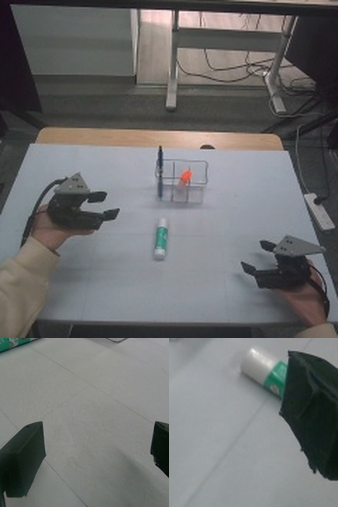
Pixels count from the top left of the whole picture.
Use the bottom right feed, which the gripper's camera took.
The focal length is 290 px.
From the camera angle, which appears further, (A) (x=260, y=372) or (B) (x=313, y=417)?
(A) (x=260, y=372)

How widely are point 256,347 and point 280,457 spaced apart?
9.3 cm

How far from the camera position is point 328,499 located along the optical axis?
21.8cm

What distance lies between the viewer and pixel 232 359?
26.1 cm

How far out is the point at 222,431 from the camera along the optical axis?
0.224 m

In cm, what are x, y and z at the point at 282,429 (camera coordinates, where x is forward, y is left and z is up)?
(23.8, -2.1, -0.5)

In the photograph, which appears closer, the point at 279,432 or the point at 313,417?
the point at 313,417

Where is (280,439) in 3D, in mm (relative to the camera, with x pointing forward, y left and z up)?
(233, -20, -13)

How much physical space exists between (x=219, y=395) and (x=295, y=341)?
10.4 centimetres

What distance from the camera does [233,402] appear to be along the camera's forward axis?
239mm

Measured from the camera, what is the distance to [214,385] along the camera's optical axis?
0.242 metres

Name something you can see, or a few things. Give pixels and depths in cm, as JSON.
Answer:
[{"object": "stick", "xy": [266, 371], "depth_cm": 23.7}]

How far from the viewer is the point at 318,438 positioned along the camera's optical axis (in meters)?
0.097

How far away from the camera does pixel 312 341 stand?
0.974ft

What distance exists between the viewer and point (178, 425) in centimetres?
21.7

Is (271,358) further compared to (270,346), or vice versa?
(270,346)

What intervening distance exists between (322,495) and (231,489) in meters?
0.065

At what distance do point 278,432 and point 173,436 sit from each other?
3.26 inches
